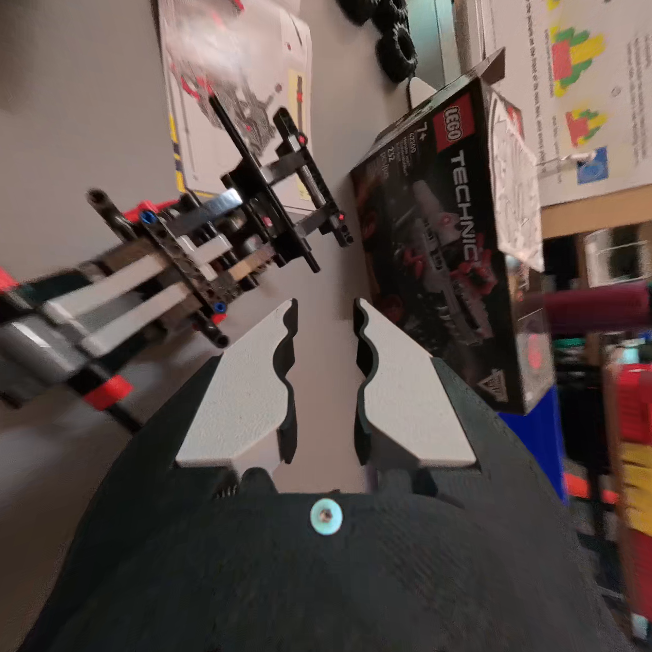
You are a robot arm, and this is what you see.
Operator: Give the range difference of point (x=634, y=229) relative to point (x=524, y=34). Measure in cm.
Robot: 86.3
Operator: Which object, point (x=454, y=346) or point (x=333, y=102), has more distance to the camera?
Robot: point (x=333, y=102)
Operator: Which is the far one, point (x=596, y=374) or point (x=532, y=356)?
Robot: point (x=596, y=374)
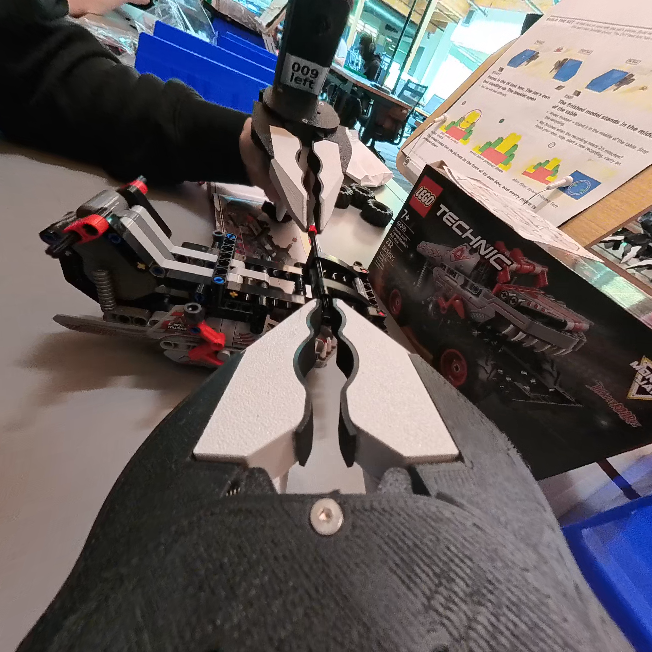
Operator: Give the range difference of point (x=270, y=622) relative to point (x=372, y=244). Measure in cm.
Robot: -40.0
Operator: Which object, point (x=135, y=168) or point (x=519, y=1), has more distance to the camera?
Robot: point (x=519, y=1)
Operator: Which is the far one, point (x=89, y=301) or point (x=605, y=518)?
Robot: point (x=89, y=301)
